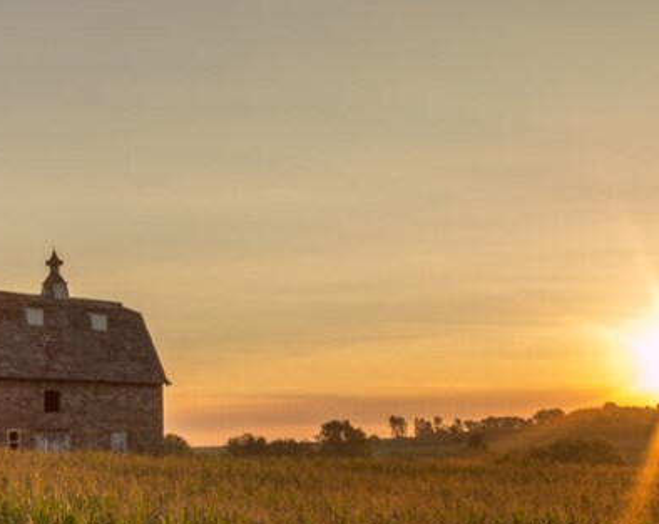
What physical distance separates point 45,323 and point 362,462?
73.6ft

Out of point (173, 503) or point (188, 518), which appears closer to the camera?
point (188, 518)

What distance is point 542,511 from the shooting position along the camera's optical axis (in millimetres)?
14977

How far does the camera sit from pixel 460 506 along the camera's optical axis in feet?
53.1

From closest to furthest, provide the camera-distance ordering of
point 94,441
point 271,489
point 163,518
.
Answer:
1. point 163,518
2. point 271,489
3. point 94,441

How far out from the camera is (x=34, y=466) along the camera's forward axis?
30484 mm

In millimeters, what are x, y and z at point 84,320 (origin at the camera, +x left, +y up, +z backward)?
(12135, -2902, -56469)

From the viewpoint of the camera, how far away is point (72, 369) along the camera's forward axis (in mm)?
52769

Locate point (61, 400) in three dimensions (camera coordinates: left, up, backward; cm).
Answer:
(1227, -635, -5199)

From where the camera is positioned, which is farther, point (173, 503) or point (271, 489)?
point (271, 489)

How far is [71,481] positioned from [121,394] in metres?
32.2

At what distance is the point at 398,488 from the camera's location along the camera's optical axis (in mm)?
23892

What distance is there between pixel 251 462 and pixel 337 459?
16.2ft

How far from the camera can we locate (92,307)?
2270 inches

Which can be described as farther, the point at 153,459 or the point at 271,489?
the point at 153,459

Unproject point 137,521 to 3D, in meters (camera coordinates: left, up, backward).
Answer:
(2.14, -2.91, -12.75)

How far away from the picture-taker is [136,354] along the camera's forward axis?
5698cm

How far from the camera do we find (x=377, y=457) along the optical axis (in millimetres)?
41587

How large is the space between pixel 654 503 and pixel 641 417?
61.5 meters

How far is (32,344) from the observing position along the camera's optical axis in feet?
172

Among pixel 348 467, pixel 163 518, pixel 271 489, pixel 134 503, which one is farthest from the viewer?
pixel 348 467

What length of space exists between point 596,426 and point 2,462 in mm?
50782

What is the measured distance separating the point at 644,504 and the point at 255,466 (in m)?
17.4
